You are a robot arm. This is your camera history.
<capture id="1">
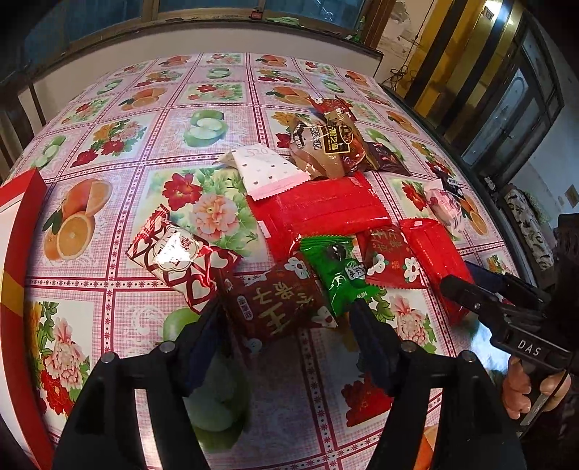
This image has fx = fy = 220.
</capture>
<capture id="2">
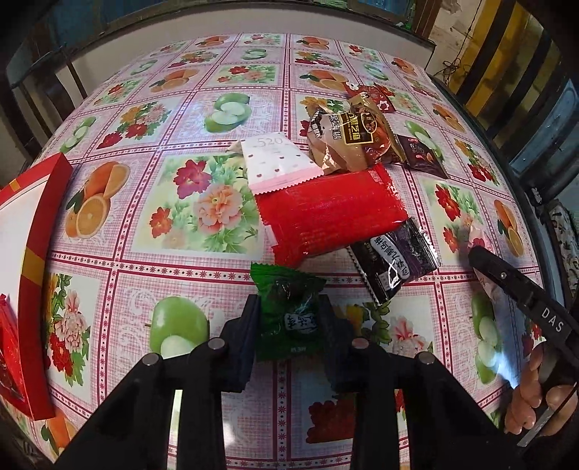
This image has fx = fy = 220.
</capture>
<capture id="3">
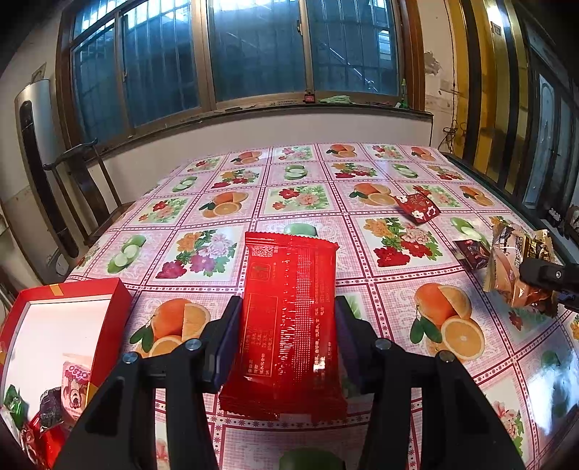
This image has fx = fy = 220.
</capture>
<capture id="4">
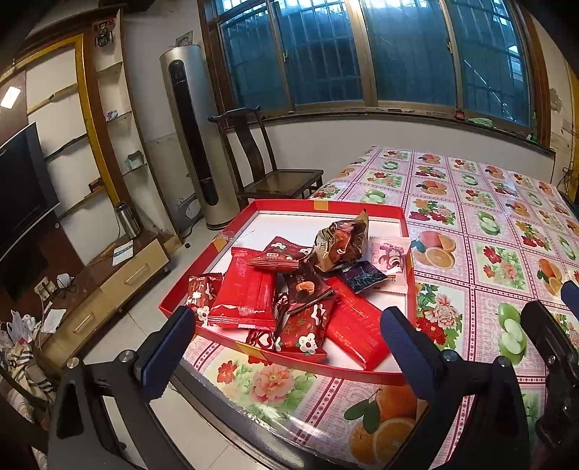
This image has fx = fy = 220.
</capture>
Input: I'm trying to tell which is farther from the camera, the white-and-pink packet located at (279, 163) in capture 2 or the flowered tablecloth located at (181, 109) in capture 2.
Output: The flowered tablecloth
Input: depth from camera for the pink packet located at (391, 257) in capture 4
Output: About 23.1 cm
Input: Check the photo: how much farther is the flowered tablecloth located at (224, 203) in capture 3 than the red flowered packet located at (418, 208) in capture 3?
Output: About 8.3 cm
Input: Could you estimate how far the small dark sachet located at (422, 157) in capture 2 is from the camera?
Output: About 18.6 cm
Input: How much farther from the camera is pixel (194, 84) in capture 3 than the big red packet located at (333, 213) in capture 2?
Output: 93.8 cm
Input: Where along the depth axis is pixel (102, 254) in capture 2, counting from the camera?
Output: About 12.7 cm
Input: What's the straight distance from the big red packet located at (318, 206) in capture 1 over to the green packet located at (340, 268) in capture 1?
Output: About 5.1 cm
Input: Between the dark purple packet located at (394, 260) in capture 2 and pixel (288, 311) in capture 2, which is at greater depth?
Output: The dark purple packet located at (394, 260) in capture 2
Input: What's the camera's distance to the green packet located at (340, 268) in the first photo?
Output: About 13.6 cm
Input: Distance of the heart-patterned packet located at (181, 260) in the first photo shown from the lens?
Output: About 11.9 cm
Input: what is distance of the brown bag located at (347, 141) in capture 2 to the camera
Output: About 16.3 cm
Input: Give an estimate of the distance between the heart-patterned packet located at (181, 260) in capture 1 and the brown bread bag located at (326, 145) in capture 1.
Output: About 15.4 cm
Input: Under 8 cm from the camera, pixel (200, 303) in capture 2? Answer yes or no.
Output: No
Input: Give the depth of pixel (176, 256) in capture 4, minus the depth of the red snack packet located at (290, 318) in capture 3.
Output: 166.9 cm
